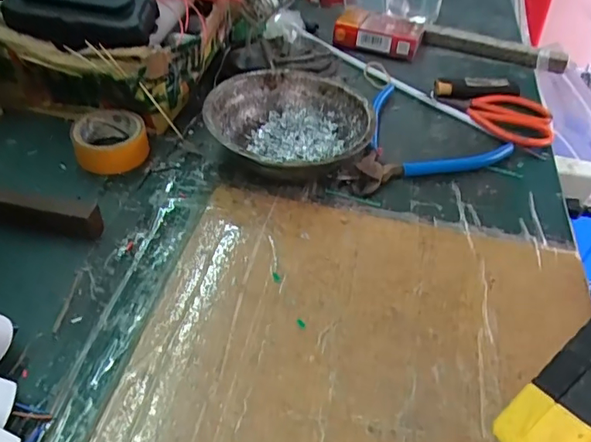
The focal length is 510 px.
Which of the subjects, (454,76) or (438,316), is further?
(454,76)

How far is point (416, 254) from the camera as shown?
344 mm

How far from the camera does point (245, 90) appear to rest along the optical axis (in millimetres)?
421

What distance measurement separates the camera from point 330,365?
0.279 meters

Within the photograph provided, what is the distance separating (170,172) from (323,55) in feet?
0.690

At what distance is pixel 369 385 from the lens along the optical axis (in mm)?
273

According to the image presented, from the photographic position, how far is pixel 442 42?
1.839 ft

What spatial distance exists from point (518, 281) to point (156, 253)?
23.7 cm

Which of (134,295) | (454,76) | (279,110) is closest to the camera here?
(134,295)

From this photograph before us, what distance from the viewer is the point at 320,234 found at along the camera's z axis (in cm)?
34.9

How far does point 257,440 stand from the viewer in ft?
0.812

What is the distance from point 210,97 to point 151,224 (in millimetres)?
112

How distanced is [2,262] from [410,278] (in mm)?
255

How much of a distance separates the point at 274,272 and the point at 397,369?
0.094 metres

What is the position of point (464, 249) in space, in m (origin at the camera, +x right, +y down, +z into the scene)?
(0.116, 0.019, 0.351)

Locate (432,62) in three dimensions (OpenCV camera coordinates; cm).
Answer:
(14.3, -16.4, 53.2)

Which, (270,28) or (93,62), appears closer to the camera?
(93,62)

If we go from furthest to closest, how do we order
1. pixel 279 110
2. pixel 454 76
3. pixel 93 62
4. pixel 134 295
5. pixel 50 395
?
pixel 454 76, pixel 279 110, pixel 93 62, pixel 134 295, pixel 50 395

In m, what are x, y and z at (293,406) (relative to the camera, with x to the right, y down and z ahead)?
(-0.001, 0.094, 0.261)

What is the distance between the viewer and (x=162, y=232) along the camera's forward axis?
34.3 centimetres

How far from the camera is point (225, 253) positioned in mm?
327

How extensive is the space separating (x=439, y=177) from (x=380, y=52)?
18.7 centimetres

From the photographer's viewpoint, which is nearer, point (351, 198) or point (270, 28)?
point (351, 198)
